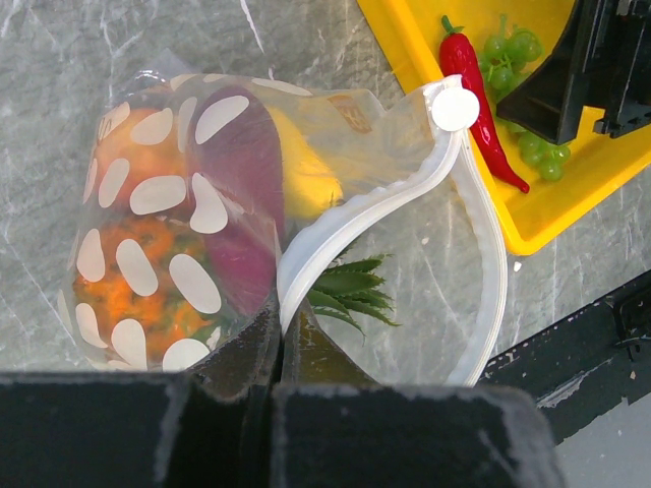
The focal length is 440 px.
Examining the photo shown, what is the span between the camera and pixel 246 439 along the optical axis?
4.8 centimetres

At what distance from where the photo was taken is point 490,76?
1.296 feet

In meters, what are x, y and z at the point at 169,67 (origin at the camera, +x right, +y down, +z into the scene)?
(-0.119, -0.134, 0.329)

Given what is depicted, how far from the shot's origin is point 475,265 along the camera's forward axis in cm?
42.1

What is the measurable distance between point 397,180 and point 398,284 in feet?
0.821

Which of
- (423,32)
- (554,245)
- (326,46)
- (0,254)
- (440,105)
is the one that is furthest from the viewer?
(554,245)

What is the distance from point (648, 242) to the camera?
1.627ft

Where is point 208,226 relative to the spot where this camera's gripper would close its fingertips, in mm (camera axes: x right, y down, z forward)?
(-38, -26, 36)

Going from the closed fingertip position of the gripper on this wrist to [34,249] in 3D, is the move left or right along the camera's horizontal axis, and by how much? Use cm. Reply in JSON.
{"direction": "left", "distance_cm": 19.4}

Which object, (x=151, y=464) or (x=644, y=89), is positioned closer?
(x=151, y=464)

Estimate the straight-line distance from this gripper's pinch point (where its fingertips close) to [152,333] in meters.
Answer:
0.080

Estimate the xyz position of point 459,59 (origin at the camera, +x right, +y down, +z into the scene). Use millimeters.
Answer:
(115, -159, 381)

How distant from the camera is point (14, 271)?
29.7cm

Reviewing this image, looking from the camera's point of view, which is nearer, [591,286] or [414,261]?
[414,261]

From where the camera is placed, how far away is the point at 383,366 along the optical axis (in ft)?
1.285

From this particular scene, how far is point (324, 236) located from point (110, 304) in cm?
12.6

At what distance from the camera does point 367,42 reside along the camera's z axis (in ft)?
1.255

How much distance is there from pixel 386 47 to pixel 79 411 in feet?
1.294

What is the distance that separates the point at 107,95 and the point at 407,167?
0.257 m

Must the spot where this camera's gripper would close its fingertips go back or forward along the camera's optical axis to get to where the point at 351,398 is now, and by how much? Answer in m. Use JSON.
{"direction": "back", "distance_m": 0.116}

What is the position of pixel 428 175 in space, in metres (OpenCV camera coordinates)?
(0.035, -0.023, 0.152)

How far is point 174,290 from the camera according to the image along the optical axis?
0.615 ft

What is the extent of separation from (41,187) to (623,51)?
1.340ft

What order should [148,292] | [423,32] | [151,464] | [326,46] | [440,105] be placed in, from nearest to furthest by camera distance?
[151,464] → [440,105] → [148,292] → [326,46] → [423,32]

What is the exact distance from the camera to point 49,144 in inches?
11.94

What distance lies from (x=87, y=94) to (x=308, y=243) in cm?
26.6
